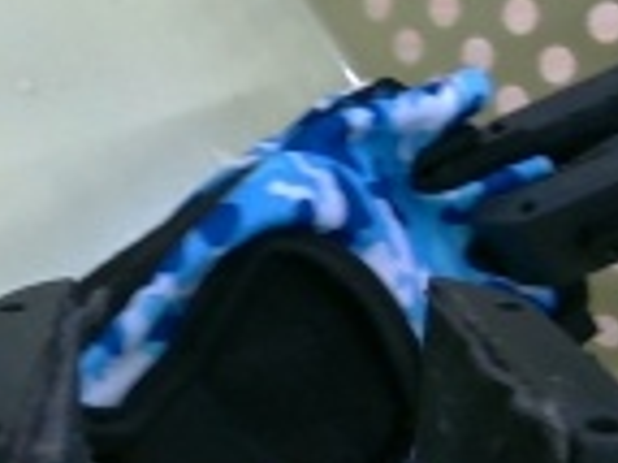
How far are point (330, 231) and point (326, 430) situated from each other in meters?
0.036

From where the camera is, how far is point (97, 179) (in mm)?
219

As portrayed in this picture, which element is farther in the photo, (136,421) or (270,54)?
(270,54)

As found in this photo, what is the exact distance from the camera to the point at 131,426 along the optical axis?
15.0 centimetres

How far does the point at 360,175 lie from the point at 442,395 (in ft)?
0.272

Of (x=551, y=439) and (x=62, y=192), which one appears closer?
(x=551, y=439)

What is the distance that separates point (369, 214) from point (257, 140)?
84 mm

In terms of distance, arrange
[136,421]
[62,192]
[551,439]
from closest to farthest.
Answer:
1. [551,439]
2. [136,421]
3. [62,192]

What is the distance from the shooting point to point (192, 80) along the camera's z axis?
24.7 centimetres

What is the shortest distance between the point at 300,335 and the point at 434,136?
0.048 metres

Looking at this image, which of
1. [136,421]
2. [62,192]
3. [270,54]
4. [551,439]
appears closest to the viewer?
[551,439]

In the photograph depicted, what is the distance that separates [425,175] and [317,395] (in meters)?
0.049

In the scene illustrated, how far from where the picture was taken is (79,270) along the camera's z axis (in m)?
0.205

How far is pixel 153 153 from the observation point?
0.755ft

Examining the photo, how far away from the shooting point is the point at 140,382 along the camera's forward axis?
0.501ft

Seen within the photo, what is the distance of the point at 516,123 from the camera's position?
0.621 feet

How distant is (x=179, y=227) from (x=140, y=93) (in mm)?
89

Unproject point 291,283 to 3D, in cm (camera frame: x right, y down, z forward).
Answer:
(-0.3, 0.9, 16.2)

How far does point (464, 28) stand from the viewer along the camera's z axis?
246 mm

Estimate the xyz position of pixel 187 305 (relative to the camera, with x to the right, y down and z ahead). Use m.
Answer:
(-0.020, 0.012, 0.153)

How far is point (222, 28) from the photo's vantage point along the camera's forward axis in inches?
10.25

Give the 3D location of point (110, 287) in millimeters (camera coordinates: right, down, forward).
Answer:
(-34, 10, 157)

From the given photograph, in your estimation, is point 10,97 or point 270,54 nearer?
point 10,97
